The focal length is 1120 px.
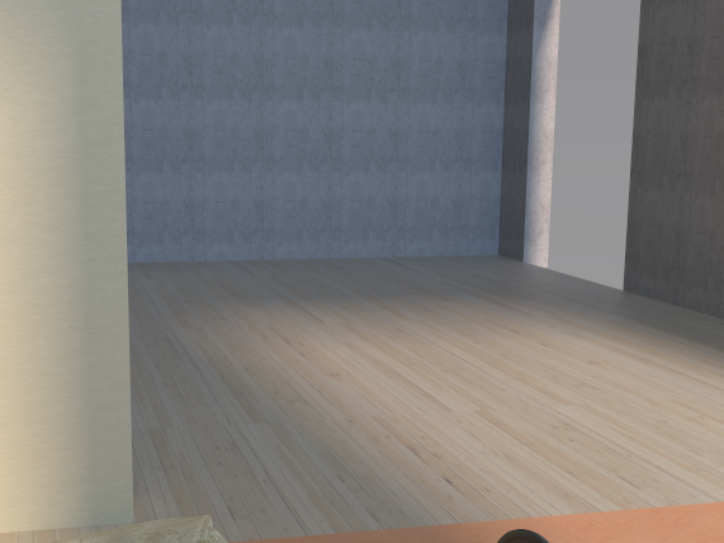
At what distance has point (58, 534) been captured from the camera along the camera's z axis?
2.62 metres

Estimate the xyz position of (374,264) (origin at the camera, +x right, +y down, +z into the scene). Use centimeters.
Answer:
(9, -5, 791)

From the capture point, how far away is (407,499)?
294 cm

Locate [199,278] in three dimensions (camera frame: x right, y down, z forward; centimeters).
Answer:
(-103, 4, 708)

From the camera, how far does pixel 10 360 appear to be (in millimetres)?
2582

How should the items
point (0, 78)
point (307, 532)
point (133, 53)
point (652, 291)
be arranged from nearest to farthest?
point (0, 78)
point (307, 532)
point (652, 291)
point (133, 53)

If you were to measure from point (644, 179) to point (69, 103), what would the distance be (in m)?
4.63

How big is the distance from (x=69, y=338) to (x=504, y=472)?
1300mm

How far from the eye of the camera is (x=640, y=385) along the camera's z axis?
170 inches

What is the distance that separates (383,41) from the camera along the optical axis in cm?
815

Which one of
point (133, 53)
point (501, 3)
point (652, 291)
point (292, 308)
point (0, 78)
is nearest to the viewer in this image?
point (0, 78)

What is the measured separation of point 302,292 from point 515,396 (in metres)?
2.64

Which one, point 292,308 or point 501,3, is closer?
point 292,308

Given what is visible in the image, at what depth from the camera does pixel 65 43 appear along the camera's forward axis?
2531 millimetres

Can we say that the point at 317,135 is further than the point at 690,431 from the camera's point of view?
Yes

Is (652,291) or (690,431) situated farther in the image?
(652,291)

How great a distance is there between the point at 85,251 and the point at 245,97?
5449 millimetres

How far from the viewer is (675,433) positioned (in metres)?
3.64

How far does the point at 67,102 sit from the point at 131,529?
1.01 m

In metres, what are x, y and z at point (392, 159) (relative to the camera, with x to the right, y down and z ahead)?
(0.22, -0.81, 8.29)

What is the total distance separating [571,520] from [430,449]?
27.0 inches

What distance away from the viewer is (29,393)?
8.54 ft

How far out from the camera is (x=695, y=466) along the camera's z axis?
328 cm
